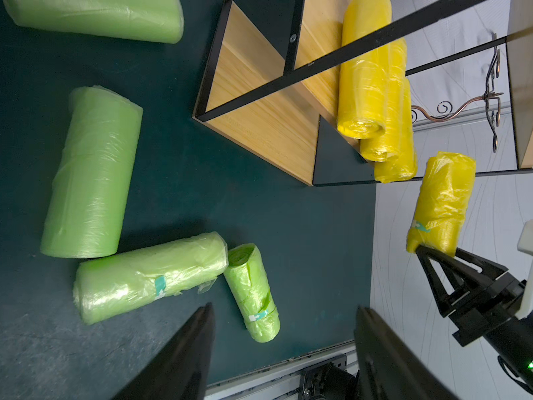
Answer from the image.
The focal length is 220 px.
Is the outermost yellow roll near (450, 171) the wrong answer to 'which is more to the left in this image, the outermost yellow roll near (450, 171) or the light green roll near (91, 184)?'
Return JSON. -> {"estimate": "yes"}
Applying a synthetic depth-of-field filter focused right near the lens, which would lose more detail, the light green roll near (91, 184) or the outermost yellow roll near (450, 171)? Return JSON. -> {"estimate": "the outermost yellow roll"}
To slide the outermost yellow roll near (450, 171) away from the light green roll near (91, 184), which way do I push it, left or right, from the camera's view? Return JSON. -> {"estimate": "right"}
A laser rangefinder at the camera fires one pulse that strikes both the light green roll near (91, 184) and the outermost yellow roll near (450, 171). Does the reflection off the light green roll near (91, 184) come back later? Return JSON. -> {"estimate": "no"}
